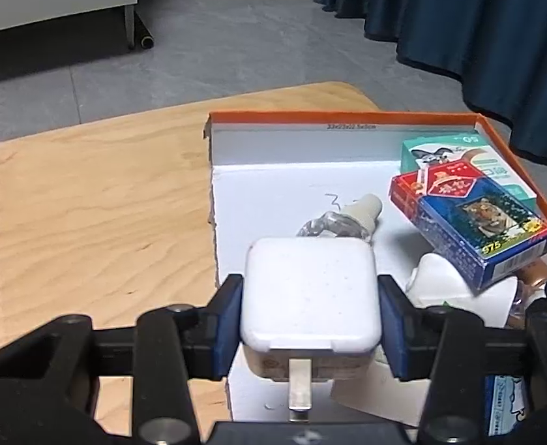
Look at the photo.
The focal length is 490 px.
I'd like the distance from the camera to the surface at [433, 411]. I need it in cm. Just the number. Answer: 6.7
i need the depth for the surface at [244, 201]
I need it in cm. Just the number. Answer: 32.0
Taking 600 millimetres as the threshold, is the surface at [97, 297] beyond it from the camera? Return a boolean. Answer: false
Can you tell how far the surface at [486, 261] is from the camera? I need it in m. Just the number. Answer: 0.205
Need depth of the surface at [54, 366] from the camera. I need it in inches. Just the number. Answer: 3.2
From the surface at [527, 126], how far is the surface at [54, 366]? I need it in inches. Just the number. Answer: 42.1
